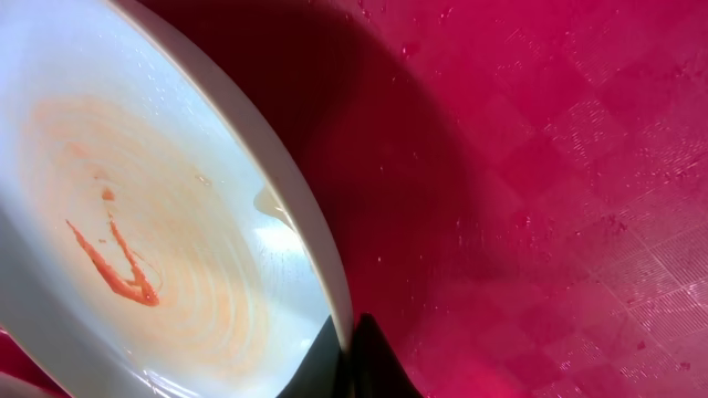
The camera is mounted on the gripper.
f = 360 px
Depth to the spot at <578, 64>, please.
7.5 centimeters.
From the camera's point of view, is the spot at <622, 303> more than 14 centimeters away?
No.
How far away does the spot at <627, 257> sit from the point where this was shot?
8.6 centimeters.
